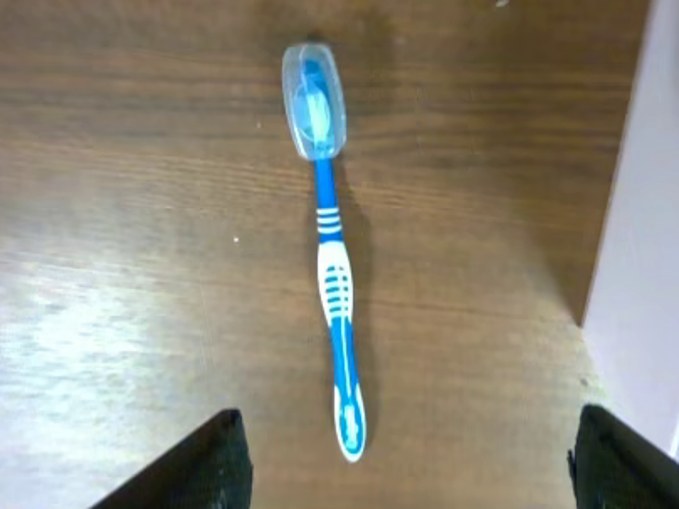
the toothbrush lateral side - left
the toothbrush vertical misalignment, end effector frame - up: 4.4cm
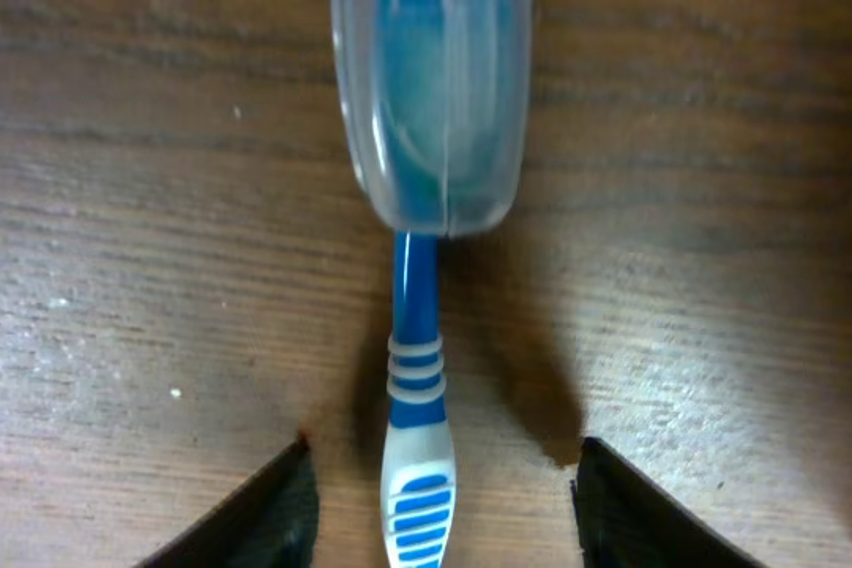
the toothbrush near [420, 466] vertical misalignment, end effector frame - up: 0.9cm
